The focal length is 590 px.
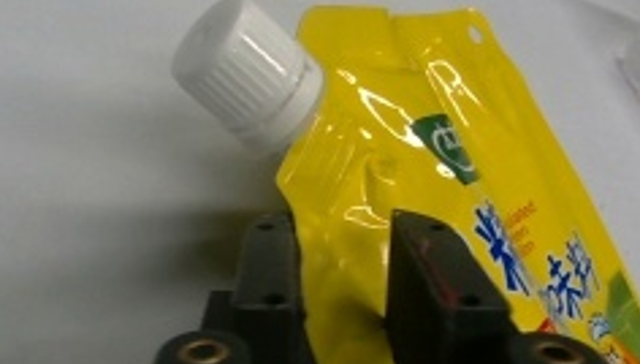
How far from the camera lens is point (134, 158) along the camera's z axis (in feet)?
0.44

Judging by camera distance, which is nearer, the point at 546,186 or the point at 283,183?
the point at 283,183

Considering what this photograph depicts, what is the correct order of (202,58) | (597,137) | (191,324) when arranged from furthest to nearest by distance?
(597,137), (191,324), (202,58)

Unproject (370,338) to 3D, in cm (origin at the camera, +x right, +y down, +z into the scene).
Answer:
(0.9, 2.7, 10.0)

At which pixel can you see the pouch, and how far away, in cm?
[470, 215], 13.3 cm

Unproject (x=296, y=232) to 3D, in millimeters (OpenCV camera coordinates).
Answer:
(-4, 9, 102)

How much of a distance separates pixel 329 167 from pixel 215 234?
0.04m

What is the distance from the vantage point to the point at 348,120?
12.1 cm

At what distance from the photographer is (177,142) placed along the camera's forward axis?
0.472ft

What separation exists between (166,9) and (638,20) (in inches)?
17.82

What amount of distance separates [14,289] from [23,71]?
5.2 cm

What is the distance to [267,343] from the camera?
7.2 cm

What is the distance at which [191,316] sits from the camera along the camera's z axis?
4.76 inches

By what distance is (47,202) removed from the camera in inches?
4.54

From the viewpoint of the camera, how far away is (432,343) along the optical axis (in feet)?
0.26

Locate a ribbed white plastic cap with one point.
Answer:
(245, 74)

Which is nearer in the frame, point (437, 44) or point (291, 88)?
point (291, 88)

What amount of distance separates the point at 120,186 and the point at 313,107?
1.90 inches

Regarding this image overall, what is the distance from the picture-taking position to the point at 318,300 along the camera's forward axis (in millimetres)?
100
